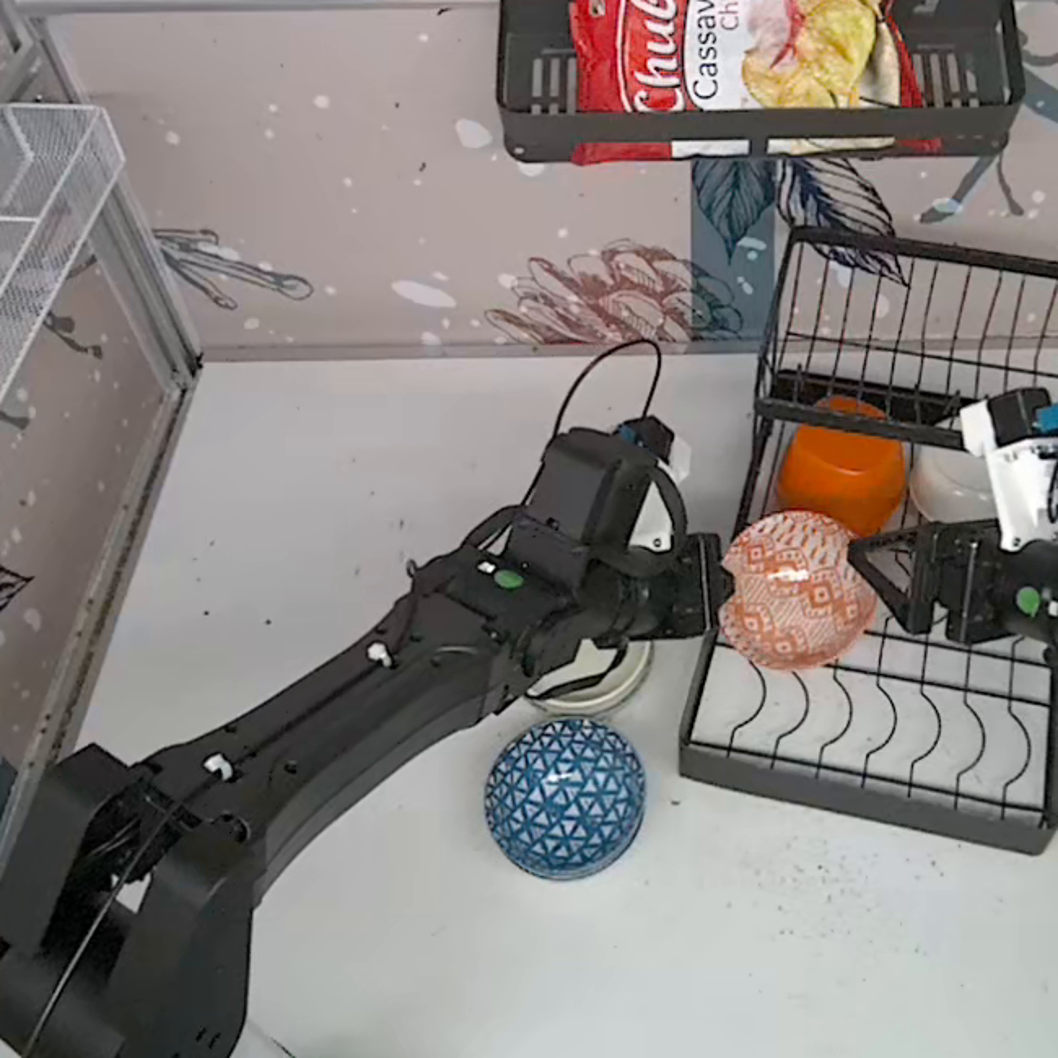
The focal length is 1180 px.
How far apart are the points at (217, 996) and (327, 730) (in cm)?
10.9
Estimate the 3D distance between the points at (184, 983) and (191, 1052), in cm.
4.6
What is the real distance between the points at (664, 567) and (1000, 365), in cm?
35.7
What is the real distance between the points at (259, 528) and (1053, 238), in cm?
82.0
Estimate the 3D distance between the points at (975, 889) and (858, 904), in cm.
9.3
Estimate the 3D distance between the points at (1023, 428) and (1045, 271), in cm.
34.0
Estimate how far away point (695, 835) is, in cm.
90.7
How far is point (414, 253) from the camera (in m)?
1.189
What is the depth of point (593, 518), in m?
0.670
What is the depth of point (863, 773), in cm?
91.1
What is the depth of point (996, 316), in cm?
95.2
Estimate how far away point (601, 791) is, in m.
0.890
